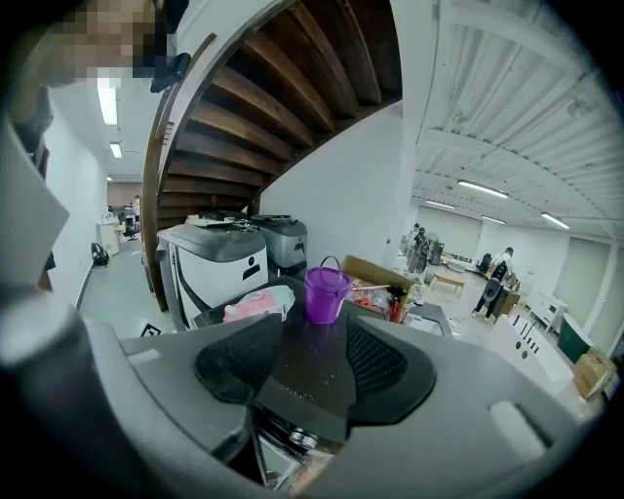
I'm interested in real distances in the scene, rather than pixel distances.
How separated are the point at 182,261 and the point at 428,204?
6.05 metres

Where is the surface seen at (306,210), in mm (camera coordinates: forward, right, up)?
(1652, -68, 389)

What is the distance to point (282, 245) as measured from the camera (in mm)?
1269

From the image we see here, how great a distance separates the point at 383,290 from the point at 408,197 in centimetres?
145.1

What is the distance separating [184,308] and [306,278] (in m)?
0.77

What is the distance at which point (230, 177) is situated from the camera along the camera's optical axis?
1.40 metres

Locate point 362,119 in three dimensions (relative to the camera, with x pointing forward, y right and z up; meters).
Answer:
(1.178, 0.498, 1.253)

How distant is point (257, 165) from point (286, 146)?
0.36m

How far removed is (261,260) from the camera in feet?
2.97

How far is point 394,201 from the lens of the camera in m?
1.25

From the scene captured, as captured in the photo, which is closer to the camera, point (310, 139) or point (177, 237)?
point (177, 237)

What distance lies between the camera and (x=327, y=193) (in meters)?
1.51

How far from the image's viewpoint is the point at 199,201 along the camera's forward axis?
152.6 centimetres

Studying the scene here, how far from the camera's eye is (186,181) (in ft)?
3.83

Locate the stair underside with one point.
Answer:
(283, 87)

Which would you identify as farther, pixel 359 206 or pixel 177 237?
pixel 359 206

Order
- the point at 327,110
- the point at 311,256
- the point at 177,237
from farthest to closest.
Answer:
the point at 311,256
the point at 327,110
the point at 177,237

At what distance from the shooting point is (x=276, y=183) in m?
1.77
